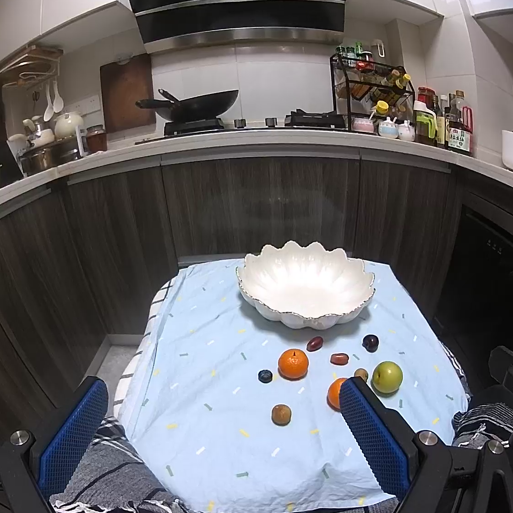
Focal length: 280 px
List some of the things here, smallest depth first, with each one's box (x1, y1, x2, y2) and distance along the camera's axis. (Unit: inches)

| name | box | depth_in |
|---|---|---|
| green apple | [372, 361, 403, 394] | 13.7 |
| blueberry | [362, 334, 379, 353] | 17.1 |
| white scalloped bowl | [236, 241, 375, 330] | 24.4 |
| black spice rack | [330, 54, 415, 131] | 31.4 |
| black wok | [135, 89, 239, 123] | 32.7 |
| wooden cutting board | [100, 54, 156, 134] | 39.7 |

